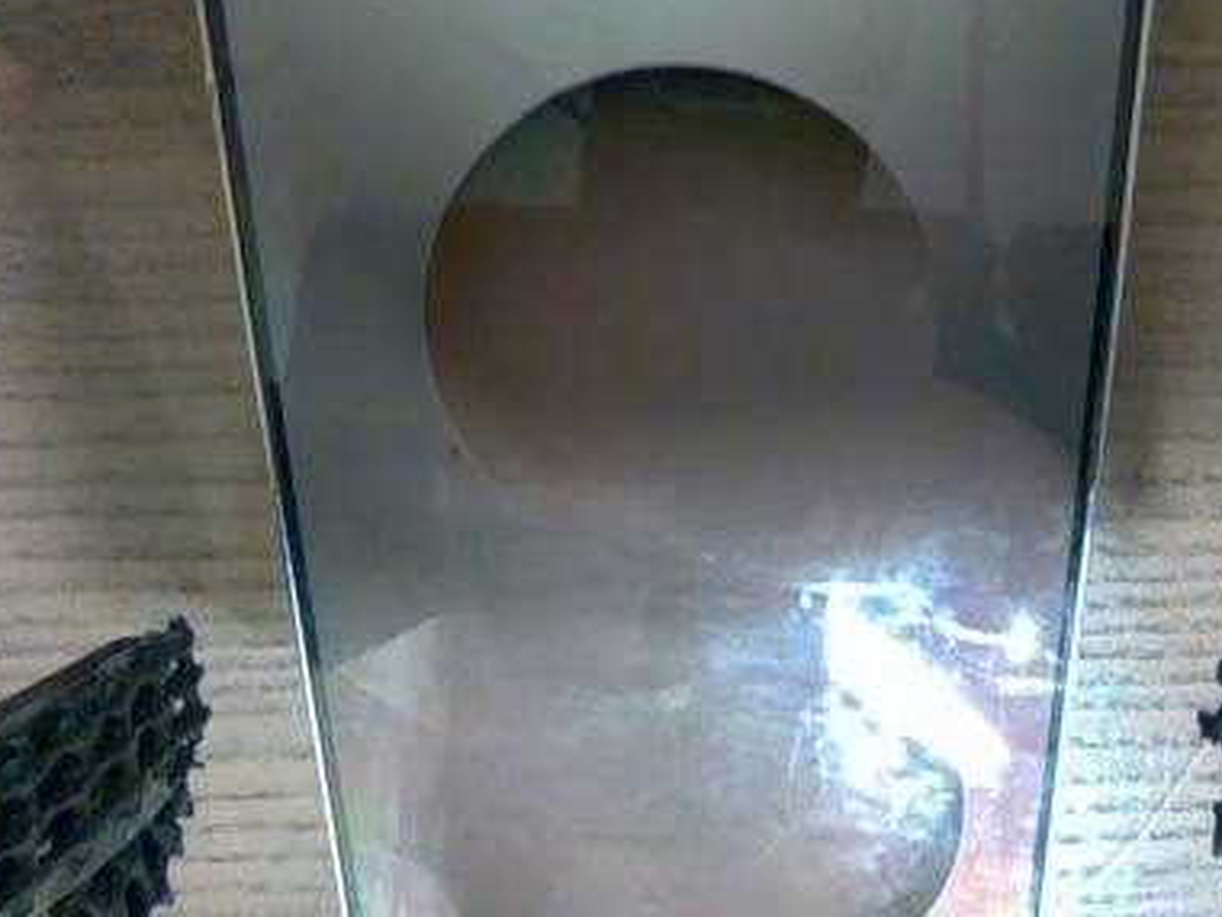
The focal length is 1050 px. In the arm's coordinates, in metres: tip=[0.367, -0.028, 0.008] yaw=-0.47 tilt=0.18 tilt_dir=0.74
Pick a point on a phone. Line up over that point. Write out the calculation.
Phone: at (680, 20)
Where the gripper would land: (719, 646)
Offset right in the image ≈ -0.004 m
Offset up in the image ≈ 0.060 m
Image right, in the arm's axes = (cos(yaw), sin(yaw)) = (cos(-0.47), sin(-0.47)) = (0.892, -0.453)
Image up, in the arm's axes = (-sin(yaw), cos(yaw)) = (0.453, 0.892)
Move = offset right * image right + offset up * image up = -0.004 * (0.892, -0.453) + 0.060 * (0.453, 0.892) = (0.024, 0.055) m
Goal = tip + move = (0.367, -0.028) + (0.024, 0.055) = (0.391, 0.027) m
Length of the move = sqrt(0.024^2 + 0.055^2) = 0.060 m
Lined up to begin with (within 0.02 m)? 0.060 >= 0.02, so no
